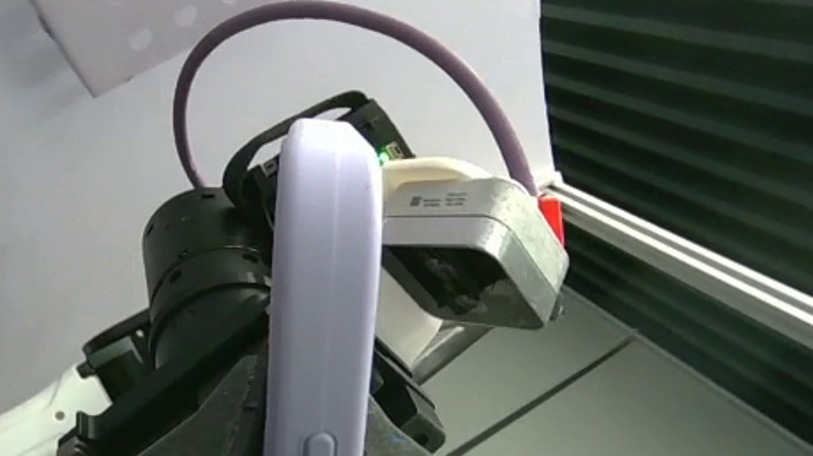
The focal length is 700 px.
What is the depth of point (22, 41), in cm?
62.1
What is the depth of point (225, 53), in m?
0.698
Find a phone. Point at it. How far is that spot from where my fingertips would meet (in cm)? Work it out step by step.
Where the fingertips would meet: pixel (296, 376), depth ≈ 14.9 cm
Phone: pixel (327, 207), depth ≈ 7.7 cm
Forward = object depth - fingertip depth = 7.7 - 14.9 = -7.2 cm
Right of the fingertips ≈ 0.4 cm
Down from the fingertips ≈ -2.7 cm
Distance = sqrt(forward^2 + right^2 + down^2) = sqrt((-7.2)^2 + 0.4^2 + (-2.7)^2) = 7.7 cm
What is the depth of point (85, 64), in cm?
57.2
